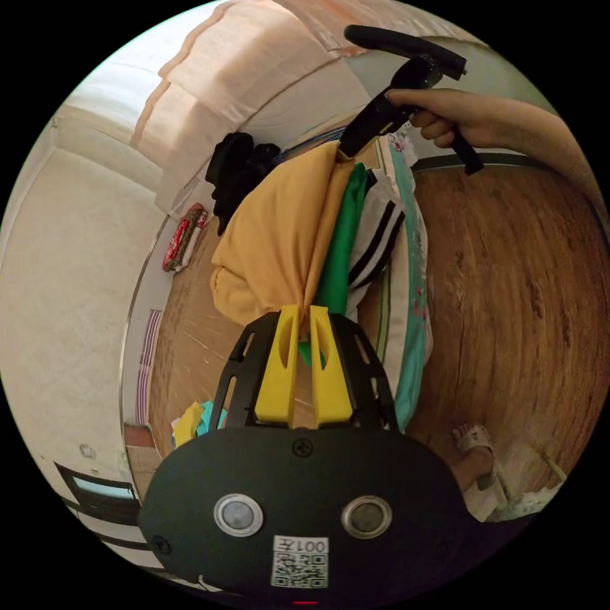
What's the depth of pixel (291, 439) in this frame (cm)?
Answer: Pixel (291, 439) sits about 4.7 cm away.
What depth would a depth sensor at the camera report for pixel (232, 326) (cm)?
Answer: It's roughly 45.7 cm from the lens.
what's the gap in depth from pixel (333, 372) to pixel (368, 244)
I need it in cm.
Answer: Roughly 12.6 cm farther from the camera.
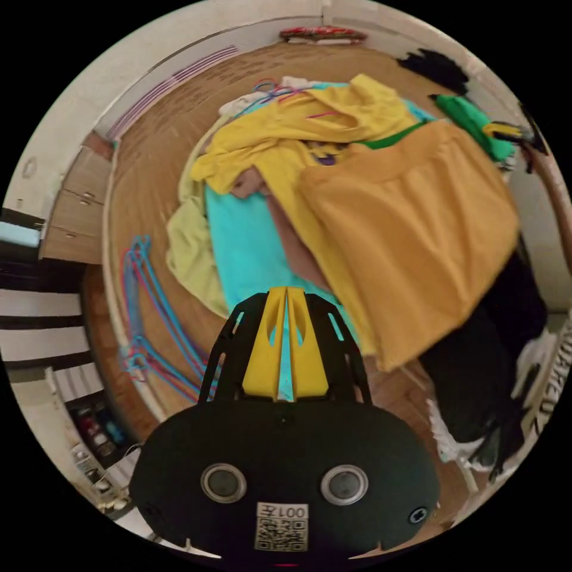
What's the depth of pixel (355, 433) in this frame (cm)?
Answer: Pixel (355, 433) sits about 4.0 cm away.
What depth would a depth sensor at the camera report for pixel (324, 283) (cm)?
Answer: It's roughly 20.5 cm from the lens.
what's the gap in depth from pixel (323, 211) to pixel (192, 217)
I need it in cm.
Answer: Roughly 7.2 cm farther from the camera.
